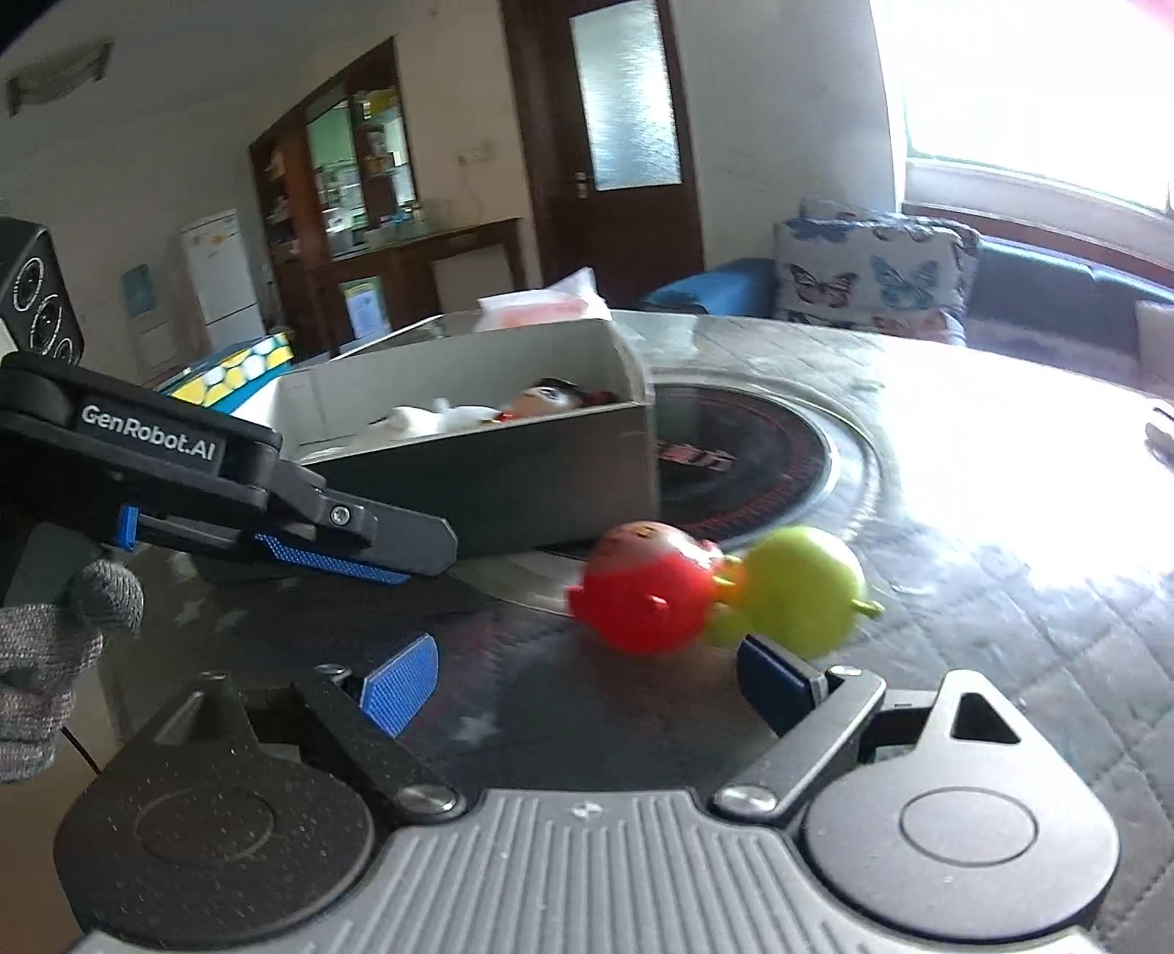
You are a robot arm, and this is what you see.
From the camera's view, relative to the round black hotplate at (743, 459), the grey cardboard box at (519, 485) is on the left.
The move from the round black hotplate at (743, 459) to the pink-red round toy at (646, 591) in camera left/right, up/down and forward/back is 0.080 meters left, 0.057 meters down and 0.160 meters back.
toward the pink-red round toy, the camera-relative depth direction for the grey cardboard box at (519, 485): closer
